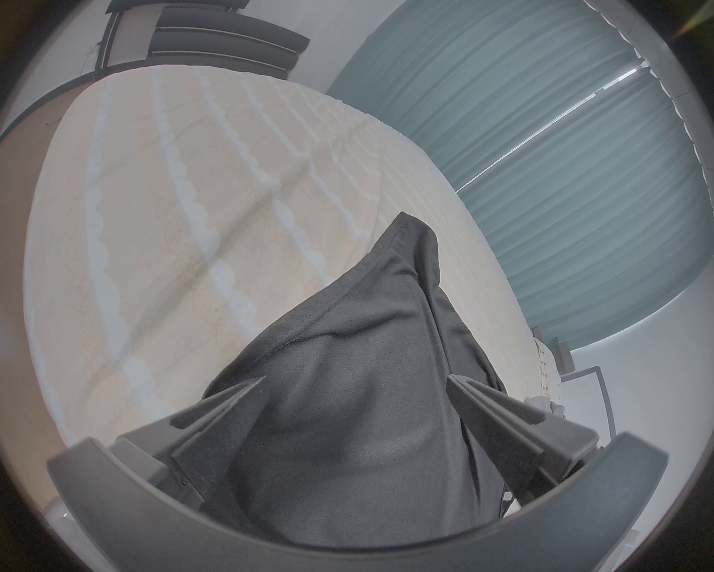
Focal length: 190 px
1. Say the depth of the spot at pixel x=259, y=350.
Close to 9.9 cm.
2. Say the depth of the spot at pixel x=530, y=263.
Close to 113.1 cm.
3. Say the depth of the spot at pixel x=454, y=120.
Close to 103.6 cm.
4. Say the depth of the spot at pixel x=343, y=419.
Close to 12.1 cm.
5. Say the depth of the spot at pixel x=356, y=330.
Close to 15.8 cm.
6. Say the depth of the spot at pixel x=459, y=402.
Close to 7.6 cm.
